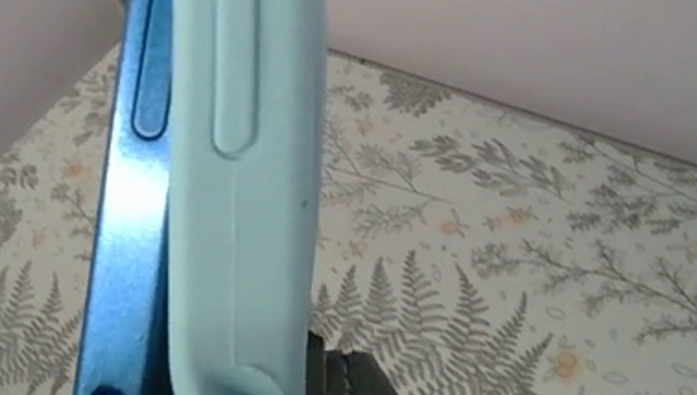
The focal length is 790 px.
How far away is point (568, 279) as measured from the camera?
0.456m

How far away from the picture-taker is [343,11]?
22.90 inches

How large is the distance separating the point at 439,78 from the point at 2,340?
358mm

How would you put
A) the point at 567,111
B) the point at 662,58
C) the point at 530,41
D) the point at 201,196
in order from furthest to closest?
1. the point at 567,111
2. the point at 530,41
3. the point at 662,58
4. the point at 201,196

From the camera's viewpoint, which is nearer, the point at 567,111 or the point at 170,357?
the point at 170,357

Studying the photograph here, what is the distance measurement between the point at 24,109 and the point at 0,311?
9.52 inches

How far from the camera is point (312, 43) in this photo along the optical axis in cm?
6.3

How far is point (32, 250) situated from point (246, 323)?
1.856 feet

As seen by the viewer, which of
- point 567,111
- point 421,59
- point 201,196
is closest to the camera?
point 201,196

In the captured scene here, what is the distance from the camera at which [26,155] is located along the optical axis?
65.0 cm

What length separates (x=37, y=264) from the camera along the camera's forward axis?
57.2 cm

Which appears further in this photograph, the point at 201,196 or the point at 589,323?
the point at 589,323

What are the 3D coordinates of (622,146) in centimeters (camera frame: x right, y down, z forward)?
(16.5, -3.2, 49.7)

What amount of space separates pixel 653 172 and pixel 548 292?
0.098 meters

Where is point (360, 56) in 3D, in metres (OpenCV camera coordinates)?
(0.008, -0.111, 0.617)

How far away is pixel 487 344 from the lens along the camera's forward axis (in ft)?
1.464

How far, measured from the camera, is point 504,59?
0.515 meters

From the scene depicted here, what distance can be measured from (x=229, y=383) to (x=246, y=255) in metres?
0.011

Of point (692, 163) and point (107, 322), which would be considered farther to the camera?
point (692, 163)

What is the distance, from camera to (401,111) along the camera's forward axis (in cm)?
56.3

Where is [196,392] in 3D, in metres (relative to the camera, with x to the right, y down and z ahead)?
(-0.013, 0.016, 0.067)

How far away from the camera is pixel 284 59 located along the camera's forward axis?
6.2 centimetres

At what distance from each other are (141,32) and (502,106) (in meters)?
0.492
